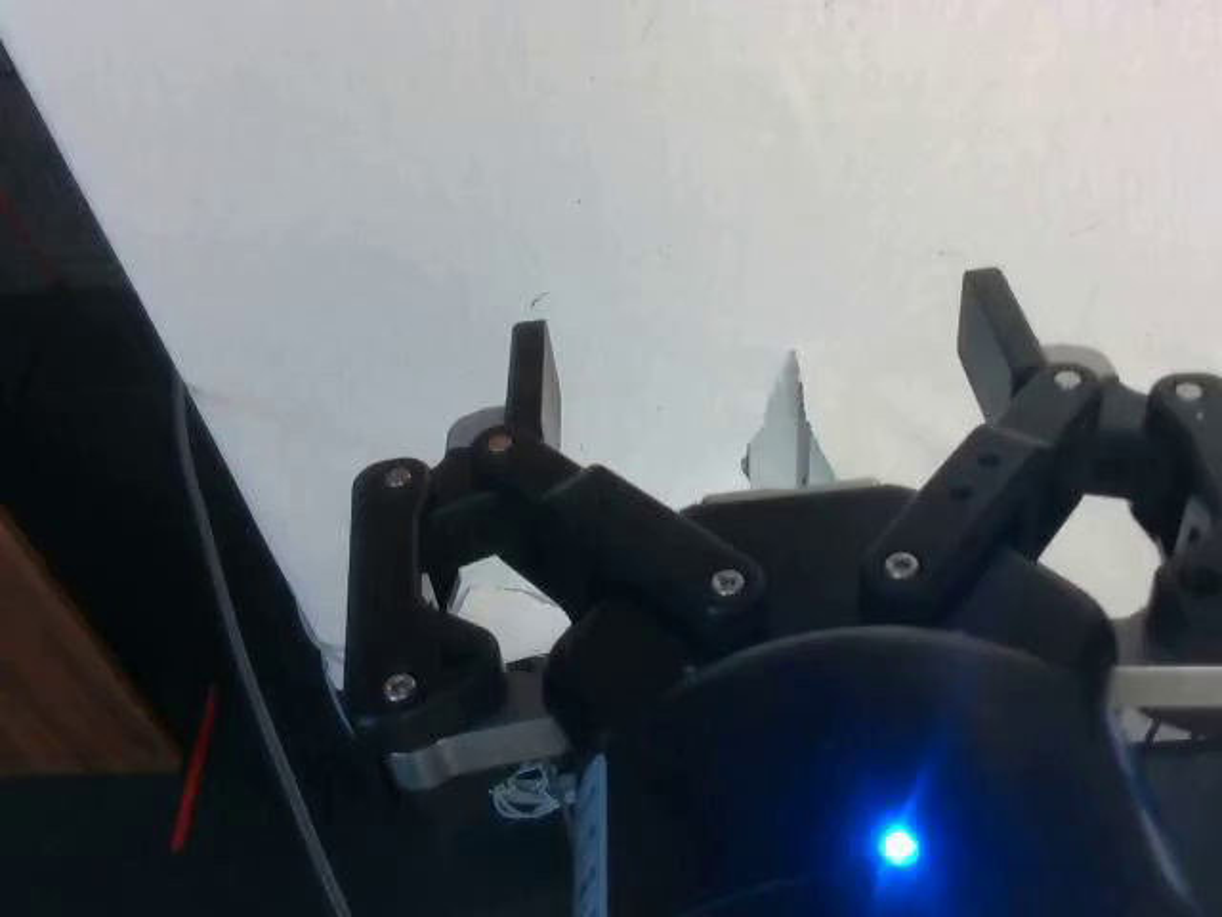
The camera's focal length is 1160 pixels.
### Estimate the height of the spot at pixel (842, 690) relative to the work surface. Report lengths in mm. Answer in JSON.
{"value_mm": 452}

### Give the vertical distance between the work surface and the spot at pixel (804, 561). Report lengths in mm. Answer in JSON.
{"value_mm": 424}

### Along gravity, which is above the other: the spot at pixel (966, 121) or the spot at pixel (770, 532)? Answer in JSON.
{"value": "spot at pixel (770, 532)"}

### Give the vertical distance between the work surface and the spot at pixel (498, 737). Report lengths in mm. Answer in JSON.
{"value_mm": 440}

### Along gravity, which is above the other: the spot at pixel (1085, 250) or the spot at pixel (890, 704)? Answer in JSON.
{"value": "spot at pixel (890, 704)"}

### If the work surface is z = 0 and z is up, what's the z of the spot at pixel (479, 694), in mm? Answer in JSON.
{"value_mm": 437}

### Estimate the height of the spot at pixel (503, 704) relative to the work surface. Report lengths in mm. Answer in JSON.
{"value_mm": 435}

